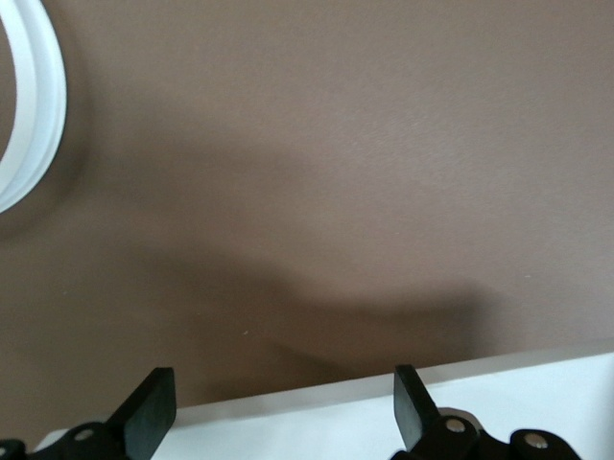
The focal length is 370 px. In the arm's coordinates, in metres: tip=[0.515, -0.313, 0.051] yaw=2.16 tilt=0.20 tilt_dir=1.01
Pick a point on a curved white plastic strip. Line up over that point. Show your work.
Curved white plastic strip: at (33, 40)
Going straight down, the gripper lands at: (286, 374)
Offset right in the image ≈ -0.104 m
Offset up in the image ≈ 0.144 m
Image right, in the arm's axes = (cos(yaw), sin(yaw)) = (cos(2.16), sin(2.16)) = (-0.556, 0.831)
Image up, in the arm's axes = (-sin(yaw), cos(yaw)) = (-0.831, -0.556)
Move = offset right · image right + offset up · image up = -0.104 · (-0.556, 0.831) + 0.144 · (-0.831, -0.556) = (-0.062, -0.166) m
Goal = tip + move = (0.515, -0.313) + (-0.062, -0.166) = (0.453, -0.479) m
Distance to move = √((-0.062)² + (-0.166)²) = 0.177 m
Lined up already (within 0.02 m)? 0.177 ≥ 0.02, so no
